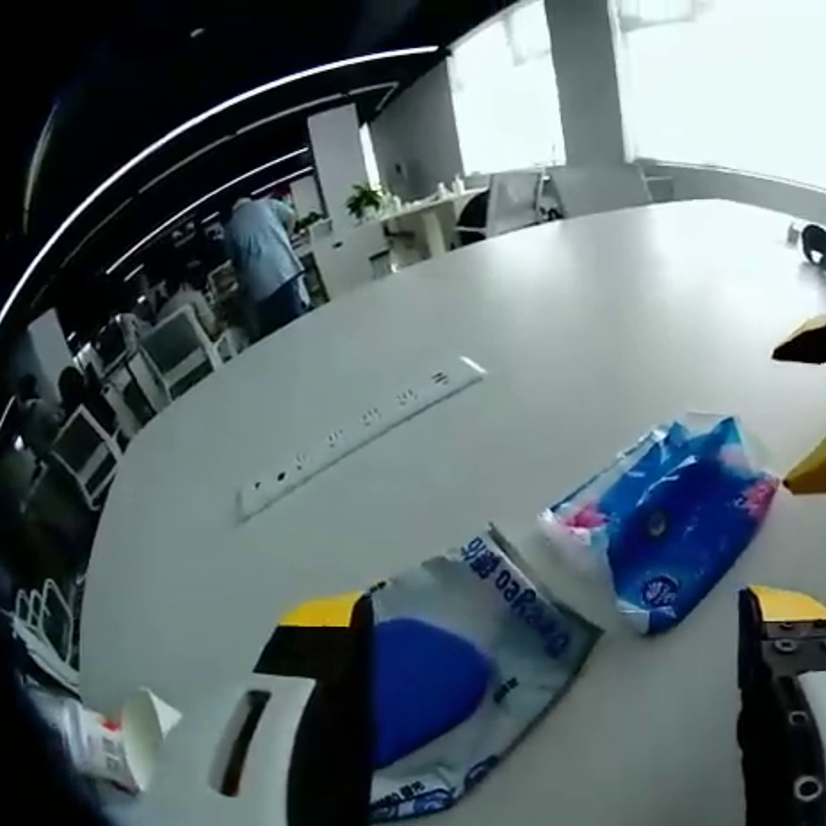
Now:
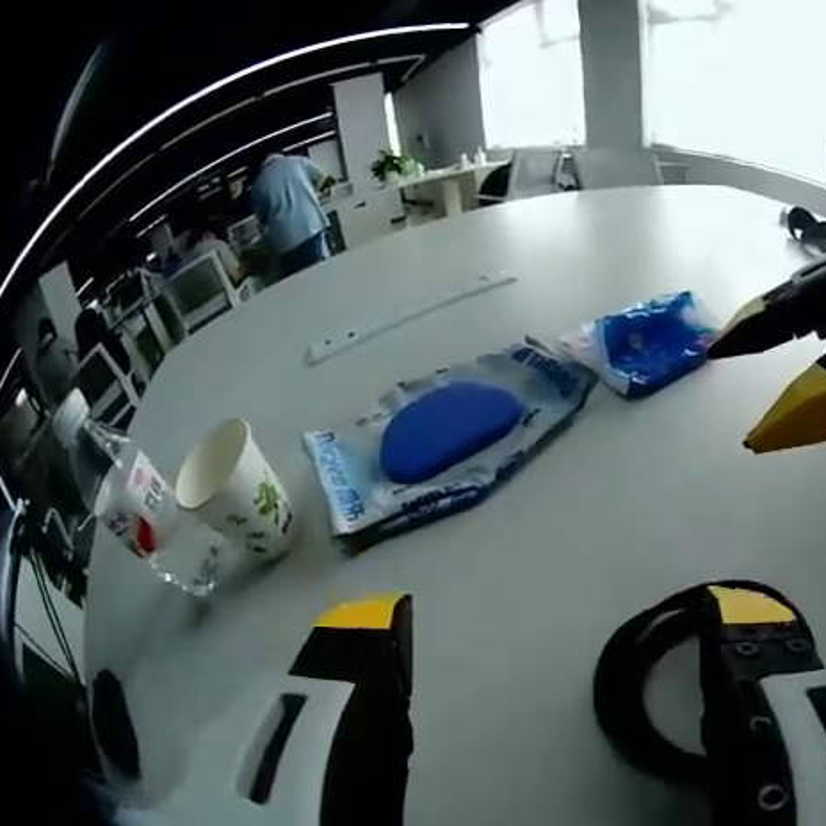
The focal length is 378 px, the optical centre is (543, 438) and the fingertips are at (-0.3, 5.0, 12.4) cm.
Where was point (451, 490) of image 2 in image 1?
[411, 794]
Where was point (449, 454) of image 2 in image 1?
[403, 738]
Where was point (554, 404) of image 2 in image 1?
[538, 668]
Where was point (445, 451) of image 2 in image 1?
[398, 732]
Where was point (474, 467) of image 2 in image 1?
[437, 759]
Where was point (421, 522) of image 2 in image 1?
[383, 820]
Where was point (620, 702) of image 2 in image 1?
out of view
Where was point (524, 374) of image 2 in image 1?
[491, 600]
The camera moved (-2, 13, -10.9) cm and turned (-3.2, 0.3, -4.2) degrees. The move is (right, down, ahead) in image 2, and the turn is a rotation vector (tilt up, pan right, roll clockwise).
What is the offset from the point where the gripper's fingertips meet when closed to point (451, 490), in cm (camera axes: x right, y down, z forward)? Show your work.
In image 1: (411, 794)
Lens distortion: too large to triangulate
Depth by eye ≈ 23.1 cm
Right of the camera ≈ -5.8 cm
Down from the camera ≈ 3.3 cm
From the fingertips = (right, down, depth) - fingertips = (-5.8, 3.3, 23.1) - (-0.3, 5.0, 12.4) = (-5.5, -1.7, 10.7) cm
Between the fingers? no
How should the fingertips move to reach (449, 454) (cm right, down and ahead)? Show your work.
In image 1: (403, 738)
Lens distortion: too large to triangulate
Depth by eye ≈ 24.9 cm
Right of the camera ≈ -6.4 cm
Down from the camera ≈ 1.1 cm
From the fingertips = (right, down, depth) - fingertips = (-6.4, 1.1, 24.9) - (-0.3, 5.0, 12.4) = (-6.1, -3.9, 12.5) cm
Between the fingers? no
